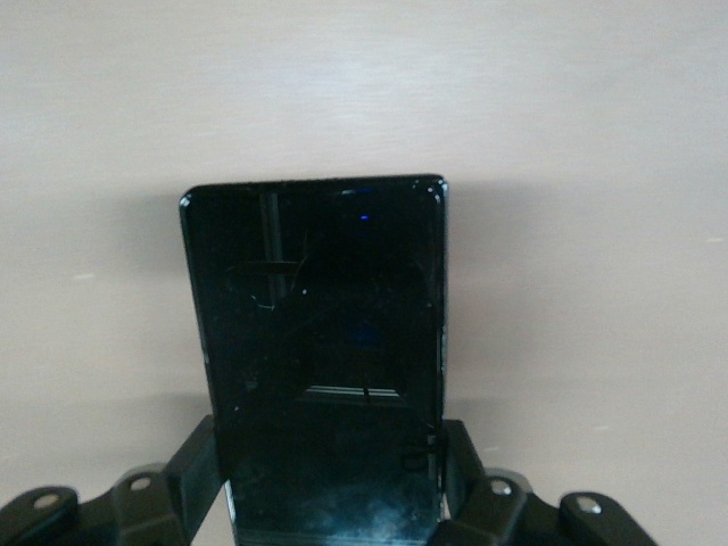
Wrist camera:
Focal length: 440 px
### please estimate depth for the phone at (x=320, y=306)
[A] 1.1 centimeters
[B] 5.4 centimeters
[C] 11.8 centimeters
[D] 2.5 centimeters
C

### How distant is the phone at (x=320, y=306) from pixel (x=358, y=493)?
[A] 6.1 centimeters
[B] 3.1 centimeters
A

### For this image, determine the depth of pixel (x=46, y=445).
[A] 17.4 centimeters
[B] 8.0 centimeters
[C] 11.8 centimeters
[D] 25.5 centimeters
A

### What is the depth value of pixel (x=117, y=170)?
[A] 65.3 centimeters
[B] 137.4 centimeters
[C] 14.7 centimeters
[D] 31.0 centimeters
C

### Where along the depth axis is pixel (x=358, y=493), counting from the camera?
[A] 7.2 centimeters
[B] 13.4 centimeters
B

### Give me the range from the camera to pixel (x=370, y=212).
[A] 11.1 centimeters
[B] 16.6 centimeters
[C] 7.4 centimeters
[D] 24.9 centimeters
A

### distance camera pixel (x=370, y=463)
[A] 3.0 centimeters
[B] 6.2 centimeters
[C] 13.1 centimeters
C

